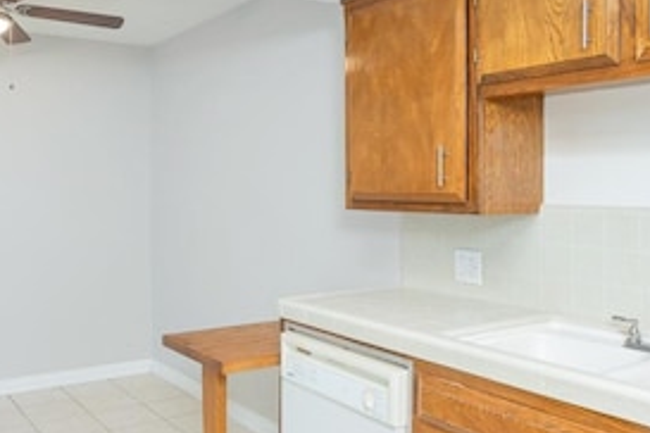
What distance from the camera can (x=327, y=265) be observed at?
3.29 m

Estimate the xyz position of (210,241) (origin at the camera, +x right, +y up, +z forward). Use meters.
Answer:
(-0.71, -0.15, 4.20)

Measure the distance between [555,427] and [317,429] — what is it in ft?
2.94

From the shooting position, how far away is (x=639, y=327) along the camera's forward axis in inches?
80.6

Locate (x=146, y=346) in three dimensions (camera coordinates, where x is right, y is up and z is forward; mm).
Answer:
(-1301, -938, 4889)

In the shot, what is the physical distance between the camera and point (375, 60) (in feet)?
8.51

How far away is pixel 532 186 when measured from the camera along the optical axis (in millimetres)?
2372

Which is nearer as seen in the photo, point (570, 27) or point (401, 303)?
point (570, 27)

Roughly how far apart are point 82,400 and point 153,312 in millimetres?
849

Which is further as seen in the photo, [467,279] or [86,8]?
[86,8]

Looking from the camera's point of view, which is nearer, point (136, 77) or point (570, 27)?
point (570, 27)

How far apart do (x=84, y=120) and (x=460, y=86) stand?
123 inches

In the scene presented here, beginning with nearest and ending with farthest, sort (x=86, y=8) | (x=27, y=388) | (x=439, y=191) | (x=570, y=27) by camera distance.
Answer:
(x=570, y=27) → (x=439, y=191) → (x=86, y=8) → (x=27, y=388)

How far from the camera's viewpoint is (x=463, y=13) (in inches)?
88.0

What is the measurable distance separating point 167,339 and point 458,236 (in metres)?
1.24

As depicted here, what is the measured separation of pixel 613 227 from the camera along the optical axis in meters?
2.17

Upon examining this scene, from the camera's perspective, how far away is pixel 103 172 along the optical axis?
470 centimetres

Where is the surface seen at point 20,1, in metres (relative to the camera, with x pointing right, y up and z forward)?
(-1.33, 0.93, 2.91)

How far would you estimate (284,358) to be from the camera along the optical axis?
2.44 m

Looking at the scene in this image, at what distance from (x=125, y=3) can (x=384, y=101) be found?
1829 millimetres

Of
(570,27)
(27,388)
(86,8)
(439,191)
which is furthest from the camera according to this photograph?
(27,388)

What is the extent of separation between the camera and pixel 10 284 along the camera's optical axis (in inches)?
171

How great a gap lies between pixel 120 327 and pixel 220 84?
192cm
